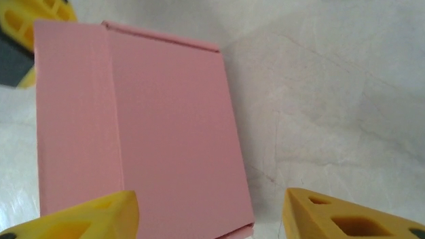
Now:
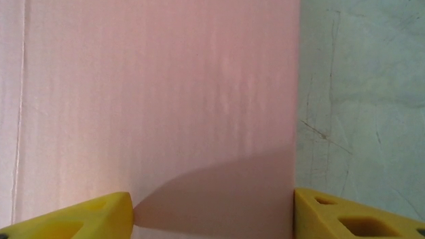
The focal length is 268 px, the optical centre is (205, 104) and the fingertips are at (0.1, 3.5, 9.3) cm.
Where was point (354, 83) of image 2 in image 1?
[288, 151]
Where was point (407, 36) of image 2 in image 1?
[315, 125]
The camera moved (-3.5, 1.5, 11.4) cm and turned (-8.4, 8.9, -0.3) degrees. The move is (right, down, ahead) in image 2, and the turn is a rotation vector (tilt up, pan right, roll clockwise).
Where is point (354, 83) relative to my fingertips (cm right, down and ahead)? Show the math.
Same point in image 1: (288, 151)
Lens distortion: small
Without the rotation = (288, 151) rotated by (8.4, -8.9, 0.3) degrees = (243, 111)
Parallax in x = 243 - 354 = -111 px
Pixels from centre = 243 - 205 = 38 px
Depth = (focal length * move right - pixels from centre * move ahead) / parallax = (268 * (-3.5) - 38 * 11.4) / (-111) = (-938 - 433.2) / (-111) = -1371.2 / (-111) = 12.4 cm
Right of the camera = (x - centre x) * depth / focal length = (354 - 205) * 12.4 / 268 = 6.9 cm
Down from the camera = (y - centre y) * depth / focal length = (83 - 104) * 12.4 / 268 = -1.0 cm
Offset = (right, down, depth) - fingertips = (6.9, -1.0, 12.4) - (0.1, 3.5, 9.3) = (6.8, -4.5, 3.1) cm
Is that point where the fingertips would close? no
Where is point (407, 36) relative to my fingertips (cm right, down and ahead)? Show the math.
Same point in image 1: (315, 125)
Lens distortion: small
Without the rotation = (315, 125) rotated by (8.4, -8.9, 0.3) degrees = (269, 86)
Parallax in x = 269 - 407 = -138 px
Pixels from centre = 269 - 205 = 64 px
Depth = (focal length * move right - pixels from centre * move ahead) / parallax = (268 * (-3.5) - 64 * 11.4) / (-138) = (-938 - 729.6) / (-138) = -1667.6 / (-138) = 12.1 cm
Right of the camera ≈ 9.3 cm
Down from the camera ≈ -3.1 cm
Offset = (right, down, depth) - fingertips = (9.3, -3.1, 12.1) - (0.1, 3.5, 9.3) = (9.2, -6.6, 2.8) cm
Is that point where the fingertips would close? no
